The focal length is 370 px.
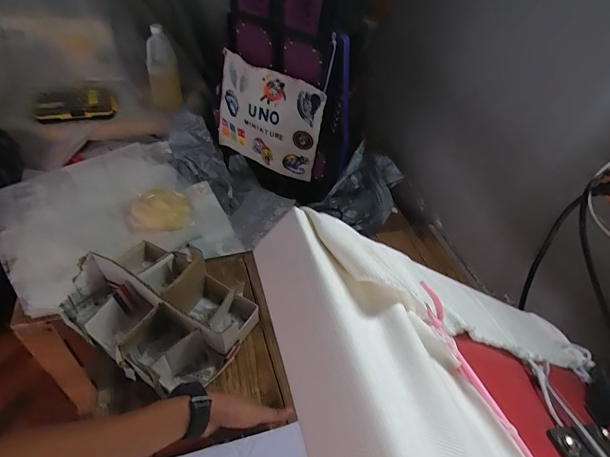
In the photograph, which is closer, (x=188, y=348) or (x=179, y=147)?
(x=188, y=348)

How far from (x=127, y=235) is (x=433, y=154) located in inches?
36.37

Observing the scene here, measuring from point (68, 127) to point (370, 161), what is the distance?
865 millimetres

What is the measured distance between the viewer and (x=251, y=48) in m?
0.85

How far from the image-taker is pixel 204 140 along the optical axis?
1048mm

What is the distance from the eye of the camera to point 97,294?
0.71 m

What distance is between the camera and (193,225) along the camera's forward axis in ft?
3.19

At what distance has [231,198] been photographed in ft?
3.44

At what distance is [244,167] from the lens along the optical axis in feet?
3.47

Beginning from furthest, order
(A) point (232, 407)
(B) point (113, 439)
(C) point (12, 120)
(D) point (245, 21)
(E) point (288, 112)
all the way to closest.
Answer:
(C) point (12, 120)
(E) point (288, 112)
(D) point (245, 21)
(A) point (232, 407)
(B) point (113, 439)

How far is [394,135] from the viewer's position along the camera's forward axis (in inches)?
43.75

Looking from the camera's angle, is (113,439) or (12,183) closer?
(113,439)

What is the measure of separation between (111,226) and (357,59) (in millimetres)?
762

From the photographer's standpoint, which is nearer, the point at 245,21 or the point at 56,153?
the point at 245,21

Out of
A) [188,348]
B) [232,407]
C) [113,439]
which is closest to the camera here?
[113,439]

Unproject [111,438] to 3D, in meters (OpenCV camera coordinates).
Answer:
(-0.206, 0.223, 0.394)

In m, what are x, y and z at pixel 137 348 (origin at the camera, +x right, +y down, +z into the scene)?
(-0.290, 0.208, 0.641)

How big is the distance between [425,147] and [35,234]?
110.9 centimetres

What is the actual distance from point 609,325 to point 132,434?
2.266ft

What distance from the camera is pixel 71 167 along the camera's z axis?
104.1 centimetres

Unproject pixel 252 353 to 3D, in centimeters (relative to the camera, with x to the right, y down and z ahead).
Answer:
(-9.6, 22.9, 67.9)

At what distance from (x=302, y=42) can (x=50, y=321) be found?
78.1cm

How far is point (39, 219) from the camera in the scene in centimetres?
93.3
